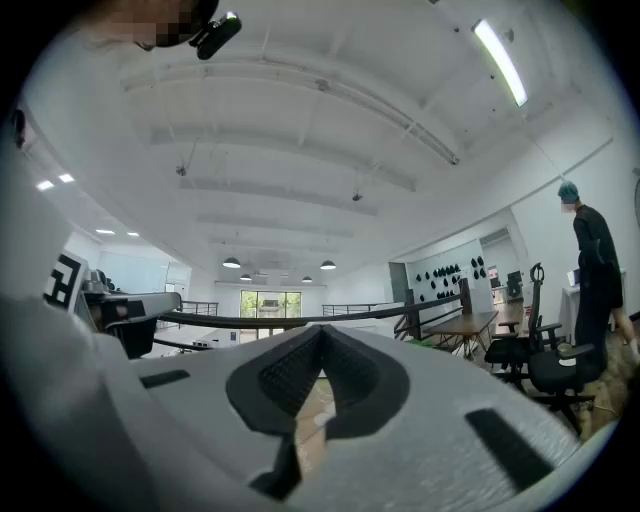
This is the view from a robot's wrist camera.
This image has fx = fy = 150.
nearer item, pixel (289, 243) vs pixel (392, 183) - pixel (392, 183)
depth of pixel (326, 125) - 2.0m
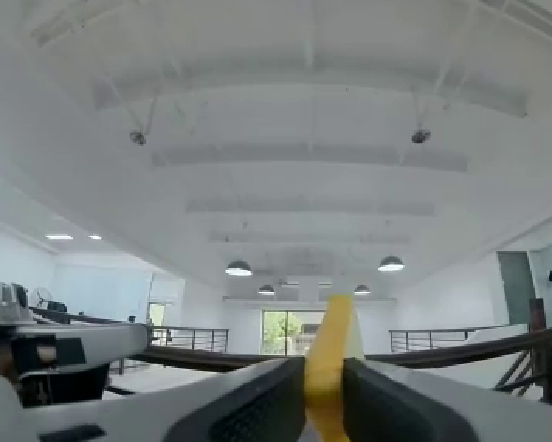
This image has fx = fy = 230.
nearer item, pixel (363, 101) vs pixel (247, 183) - pixel (363, 101)
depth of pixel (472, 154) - 2.9m
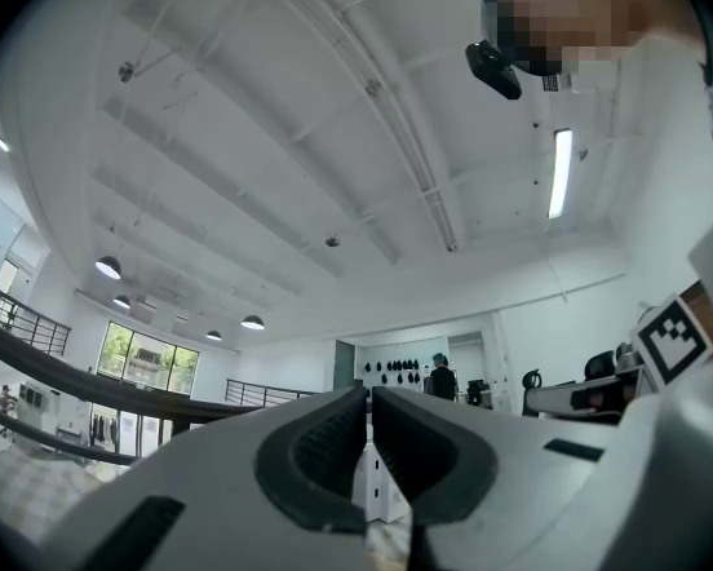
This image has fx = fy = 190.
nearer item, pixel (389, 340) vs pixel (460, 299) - pixel (460, 299)
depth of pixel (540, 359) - 2.2m
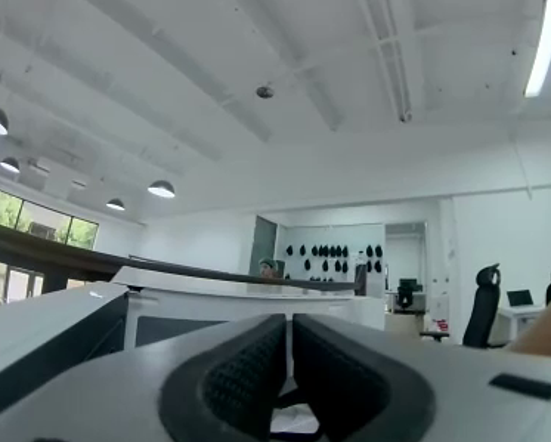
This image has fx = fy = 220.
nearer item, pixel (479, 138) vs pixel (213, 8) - pixel (213, 8)
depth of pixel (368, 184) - 3.2m
